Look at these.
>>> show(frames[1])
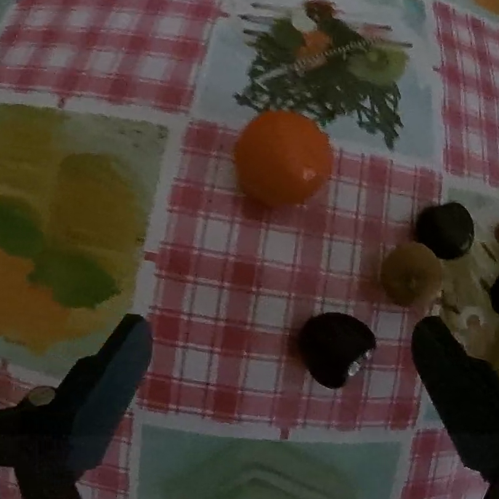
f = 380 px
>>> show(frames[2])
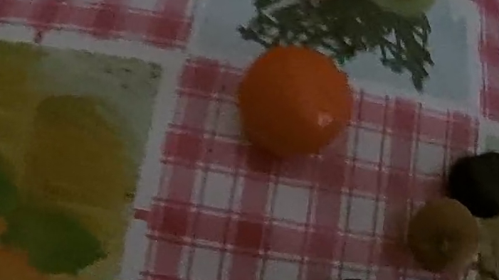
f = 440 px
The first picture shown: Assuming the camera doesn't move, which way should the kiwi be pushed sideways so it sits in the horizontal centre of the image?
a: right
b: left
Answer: b
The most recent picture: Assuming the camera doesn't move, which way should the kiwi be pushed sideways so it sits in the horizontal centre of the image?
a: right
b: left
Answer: b
